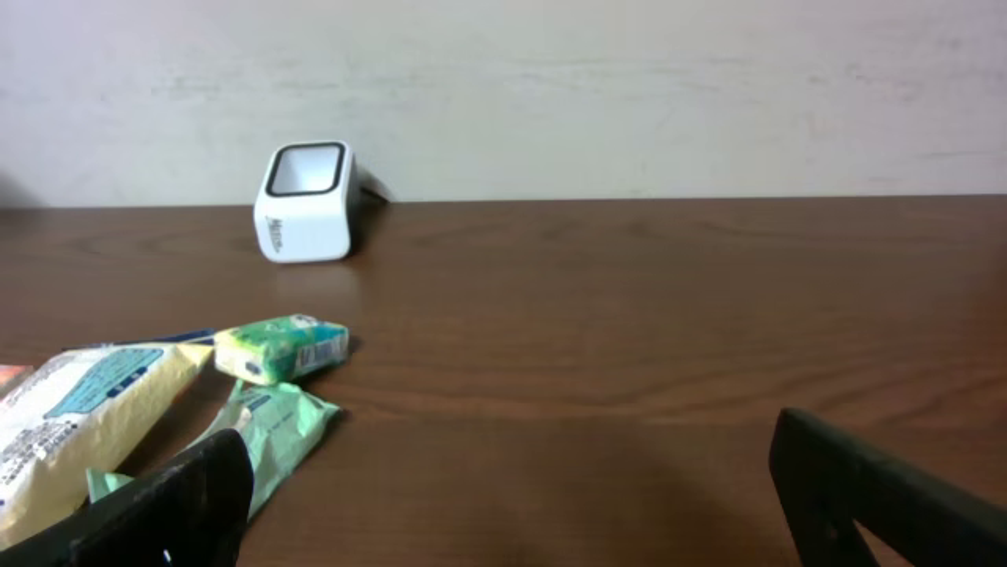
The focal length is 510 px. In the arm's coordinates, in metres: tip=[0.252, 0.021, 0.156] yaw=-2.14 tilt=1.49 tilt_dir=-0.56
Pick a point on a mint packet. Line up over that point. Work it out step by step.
Mint packet: pixel (277, 416)
Where the gripper would land: below the picture
Error right in the picture ≈ -0.132 m
Error up in the picture ≈ 0.146 m
Picture right, in the arm's axes = (cos(yaw), sin(yaw)) = (cos(-2.14), sin(-2.14)) = (-0.539, -0.842)
Picture up, in the arm's axes = (-sin(yaw), cos(yaw)) = (0.842, -0.539)
Move = error right * picture right + error up * picture up = -0.132 * (-0.539, -0.842) + 0.146 * (0.842, -0.539) = (0.194, 0.032) m
Target = tip + move = (0.252, 0.021) + (0.194, 0.032) = (0.446, 0.053) m
Length of the move = sqrt(0.194^2 + 0.032^2) = 0.197 m
Already lined up (within 0.02 m)? 0.197 >= 0.02, so no
